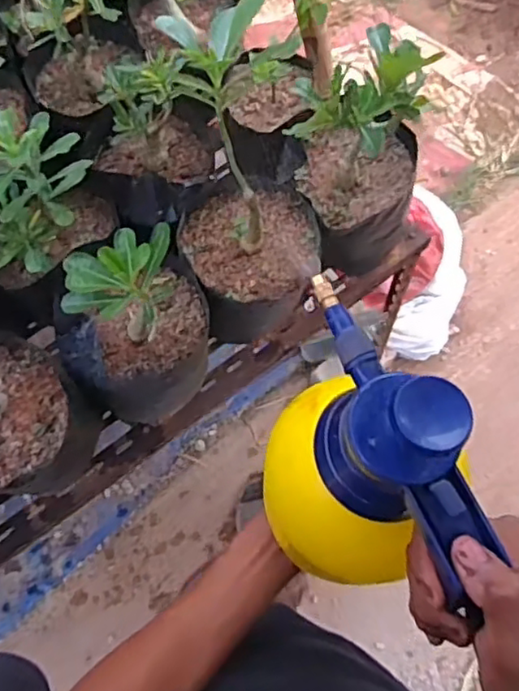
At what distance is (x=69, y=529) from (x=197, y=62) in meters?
1.171

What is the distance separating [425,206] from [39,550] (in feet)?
3.927

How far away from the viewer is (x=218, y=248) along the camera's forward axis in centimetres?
83.3

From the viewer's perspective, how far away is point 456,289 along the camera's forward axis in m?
1.556

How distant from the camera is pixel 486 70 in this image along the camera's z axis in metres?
1.840

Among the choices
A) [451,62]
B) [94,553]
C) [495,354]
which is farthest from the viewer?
[451,62]

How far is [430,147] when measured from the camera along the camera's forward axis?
178.3 cm

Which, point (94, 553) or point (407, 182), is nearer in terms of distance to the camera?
point (407, 182)

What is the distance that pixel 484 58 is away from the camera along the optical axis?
1871 millimetres

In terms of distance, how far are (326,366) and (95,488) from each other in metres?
0.749

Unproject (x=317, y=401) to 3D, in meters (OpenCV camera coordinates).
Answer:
(0.036, 0.034, 0.419)

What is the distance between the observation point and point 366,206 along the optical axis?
2.803 ft

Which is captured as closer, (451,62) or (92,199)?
(92,199)

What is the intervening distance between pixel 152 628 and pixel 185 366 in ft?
1.207

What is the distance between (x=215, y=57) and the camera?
1.937 feet

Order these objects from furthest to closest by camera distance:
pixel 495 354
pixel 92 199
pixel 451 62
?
pixel 451 62, pixel 495 354, pixel 92 199

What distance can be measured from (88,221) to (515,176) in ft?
4.318

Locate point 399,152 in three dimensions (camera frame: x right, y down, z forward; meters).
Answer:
(0.194, -0.271, 0.868)

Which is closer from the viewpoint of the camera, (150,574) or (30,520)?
(30,520)

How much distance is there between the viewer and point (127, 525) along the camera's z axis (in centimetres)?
148.0

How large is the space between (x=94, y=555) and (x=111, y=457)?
0.638 m

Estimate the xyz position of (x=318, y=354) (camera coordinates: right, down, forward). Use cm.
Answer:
(13.9, 1.6, 155.4)

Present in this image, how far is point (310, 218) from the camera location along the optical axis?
82.5 centimetres
